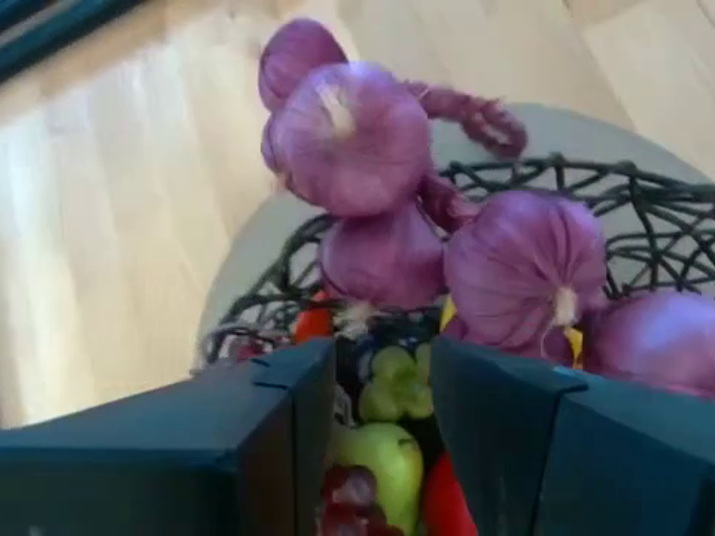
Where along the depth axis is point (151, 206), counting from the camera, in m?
0.386m.
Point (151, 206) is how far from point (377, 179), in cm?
28.4cm.
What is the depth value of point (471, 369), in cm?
8.8cm.
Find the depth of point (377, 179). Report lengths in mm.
163mm.
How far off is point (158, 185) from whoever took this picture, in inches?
15.3in.
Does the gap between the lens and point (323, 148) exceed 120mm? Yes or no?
Yes.
